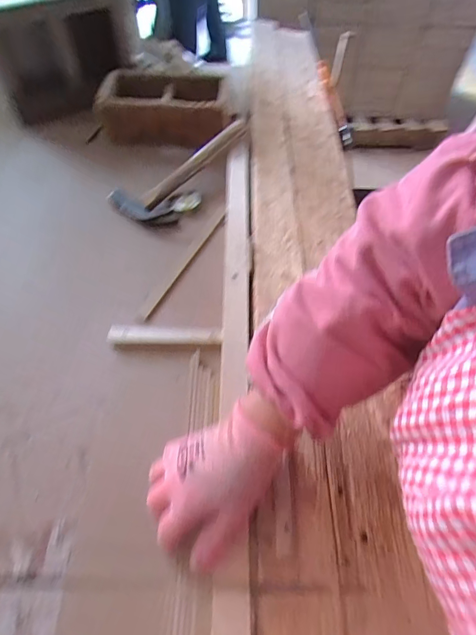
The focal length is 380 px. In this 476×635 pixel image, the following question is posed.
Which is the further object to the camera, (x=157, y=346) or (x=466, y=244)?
(x=157, y=346)

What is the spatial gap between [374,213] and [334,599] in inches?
13.01

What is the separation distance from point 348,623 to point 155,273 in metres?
0.460

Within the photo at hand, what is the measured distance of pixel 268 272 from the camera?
1.735 ft

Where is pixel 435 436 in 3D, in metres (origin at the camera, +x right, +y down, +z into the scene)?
(0.123, 0.074, 0.235)

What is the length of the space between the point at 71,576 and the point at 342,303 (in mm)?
361

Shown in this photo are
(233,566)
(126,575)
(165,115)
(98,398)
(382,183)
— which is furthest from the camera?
(382,183)

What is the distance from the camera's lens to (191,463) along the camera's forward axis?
338 millimetres

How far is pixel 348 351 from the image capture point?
293 millimetres

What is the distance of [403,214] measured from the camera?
0.867ft

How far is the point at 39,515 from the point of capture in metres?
0.388

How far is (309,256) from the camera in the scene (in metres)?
0.557

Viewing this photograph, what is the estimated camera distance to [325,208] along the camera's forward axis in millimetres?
629

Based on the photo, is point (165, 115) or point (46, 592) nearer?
point (46, 592)

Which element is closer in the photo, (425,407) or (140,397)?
(425,407)

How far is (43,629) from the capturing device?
1.117 ft

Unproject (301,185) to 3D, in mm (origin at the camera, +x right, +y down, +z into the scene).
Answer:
(110, -228, 650)

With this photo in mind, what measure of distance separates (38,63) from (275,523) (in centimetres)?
93.5

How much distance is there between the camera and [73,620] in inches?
13.62

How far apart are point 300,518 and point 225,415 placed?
0.118 metres

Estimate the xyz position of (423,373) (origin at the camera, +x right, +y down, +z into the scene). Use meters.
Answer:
(0.131, 0.040, 0.268)

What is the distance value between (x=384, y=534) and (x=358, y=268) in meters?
0.263

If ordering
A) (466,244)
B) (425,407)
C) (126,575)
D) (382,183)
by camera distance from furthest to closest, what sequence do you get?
(382,183)
(126,575)
(425,407)
(466,244)
